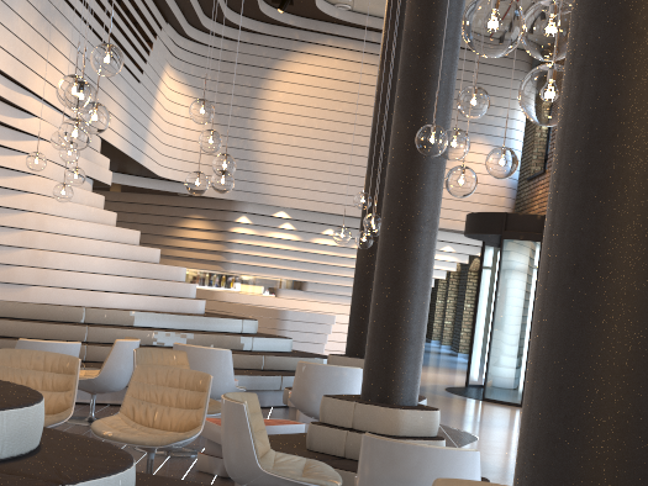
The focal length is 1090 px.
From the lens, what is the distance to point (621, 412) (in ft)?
5.01

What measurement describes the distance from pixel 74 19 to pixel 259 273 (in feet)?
29.6

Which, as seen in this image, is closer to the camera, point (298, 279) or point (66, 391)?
point (66, 391)

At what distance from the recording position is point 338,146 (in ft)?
63.8

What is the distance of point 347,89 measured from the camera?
19.5 meters

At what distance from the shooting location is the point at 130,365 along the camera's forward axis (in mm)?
9341

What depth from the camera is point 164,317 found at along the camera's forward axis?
11.9 meters

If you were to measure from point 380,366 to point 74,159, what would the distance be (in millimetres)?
3626

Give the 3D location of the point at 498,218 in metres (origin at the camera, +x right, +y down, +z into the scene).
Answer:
(2.56, -0.35, 16.00)

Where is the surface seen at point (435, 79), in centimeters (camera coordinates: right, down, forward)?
(70, -102, 692)

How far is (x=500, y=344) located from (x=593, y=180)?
1434 centimetres

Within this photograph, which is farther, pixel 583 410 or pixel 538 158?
pixel 538 158

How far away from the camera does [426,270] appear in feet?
22.7

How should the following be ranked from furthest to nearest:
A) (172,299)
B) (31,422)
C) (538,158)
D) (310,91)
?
(538,158) → (310,91) → (172,299) → (31,422)

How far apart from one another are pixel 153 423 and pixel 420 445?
2.71 metres

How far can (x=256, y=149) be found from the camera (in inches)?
752

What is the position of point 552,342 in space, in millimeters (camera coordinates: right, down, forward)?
(344, 150, 1624)

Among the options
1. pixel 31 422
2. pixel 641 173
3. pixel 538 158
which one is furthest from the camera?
pixel 538 158

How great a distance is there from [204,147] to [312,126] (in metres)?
11.7

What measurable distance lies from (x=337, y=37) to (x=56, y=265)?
31.3ft

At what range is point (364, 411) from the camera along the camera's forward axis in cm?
671

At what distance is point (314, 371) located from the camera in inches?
356

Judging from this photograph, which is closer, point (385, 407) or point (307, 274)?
point (385, 407)
